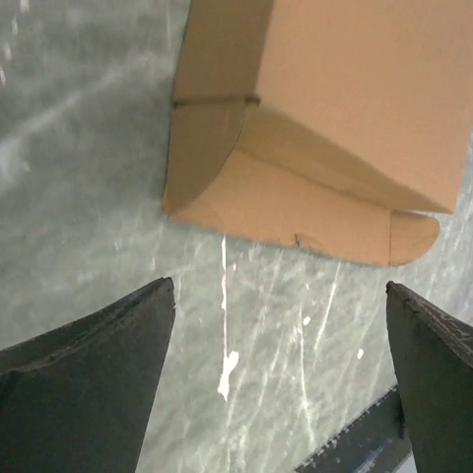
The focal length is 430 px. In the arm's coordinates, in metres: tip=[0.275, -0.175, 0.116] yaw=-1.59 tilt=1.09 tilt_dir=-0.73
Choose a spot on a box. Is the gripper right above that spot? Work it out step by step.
Box: at (324, 91)
Where the gripper would land: (125, 252)
Error right in the image ≈ 0.073 m
Error up in the image ≈ 0.081 m
Image right, in the arm's axes = (cos(yaw), sin(yaw)) = (cos(-1.59), sin(-1.59)) = (-0.019, -1.000)
Image up, in the arm's axes = (-sin(yaw), cos(yaw)) = (1.000, -0.019)
Move = error right × image right + error up × image up = 0.073 × (-0.019, -1.000) + 0.081 × (1.000, -0.019) = (0.080, -0.075) m
Goal = tip + move = (0.275, -0.175) + (0.080, -0.075) = (0.355, -0.250) m
Distance to move = √(0.080² + (-0.075)²) = 0.110 m
Lined up (within 0.02 m)? 0.110 ≥ 0.02, so no
